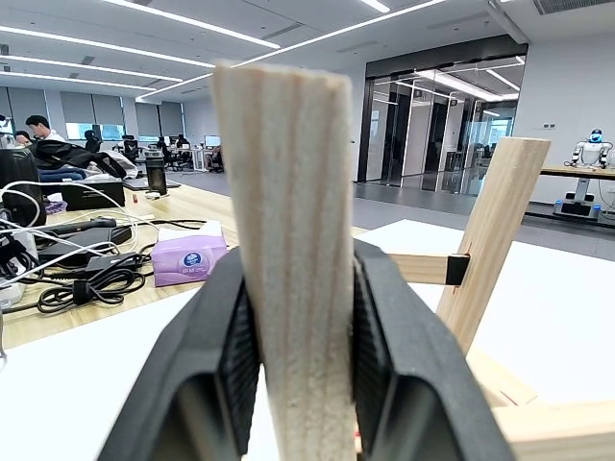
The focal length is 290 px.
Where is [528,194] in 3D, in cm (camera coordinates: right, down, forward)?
(12.9, -2.6, 17.0)

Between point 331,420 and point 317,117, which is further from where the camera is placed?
point 331,420

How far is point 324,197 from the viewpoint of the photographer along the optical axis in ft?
0.194

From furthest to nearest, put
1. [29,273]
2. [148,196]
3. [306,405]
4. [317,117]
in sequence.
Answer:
[148,196] > [29,273] > [306,405] > [317,117]

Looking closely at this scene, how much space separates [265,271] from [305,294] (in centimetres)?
1.0

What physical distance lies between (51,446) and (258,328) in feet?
0.843

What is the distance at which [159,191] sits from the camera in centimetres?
108.6

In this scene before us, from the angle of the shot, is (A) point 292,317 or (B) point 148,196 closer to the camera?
(A) point 292,317

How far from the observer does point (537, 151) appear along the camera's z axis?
0.523 feet

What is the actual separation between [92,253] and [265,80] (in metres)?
0.570

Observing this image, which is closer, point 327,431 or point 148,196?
point 327,431

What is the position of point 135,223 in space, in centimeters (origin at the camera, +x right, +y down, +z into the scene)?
(-42.9, -4.2, 73.2)

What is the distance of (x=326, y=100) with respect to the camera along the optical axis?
2.17 inches

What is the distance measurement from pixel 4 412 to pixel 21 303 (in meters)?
0.219

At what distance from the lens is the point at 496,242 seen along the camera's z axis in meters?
0.184

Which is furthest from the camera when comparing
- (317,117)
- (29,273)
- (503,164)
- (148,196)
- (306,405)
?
(148,196)

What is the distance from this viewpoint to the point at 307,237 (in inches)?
2.41

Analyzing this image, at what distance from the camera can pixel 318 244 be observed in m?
0.061

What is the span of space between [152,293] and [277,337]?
1.378ft

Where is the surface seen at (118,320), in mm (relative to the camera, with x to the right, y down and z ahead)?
(-232, 99, 361)

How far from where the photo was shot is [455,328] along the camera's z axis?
0.201 metres

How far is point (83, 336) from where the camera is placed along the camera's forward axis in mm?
327
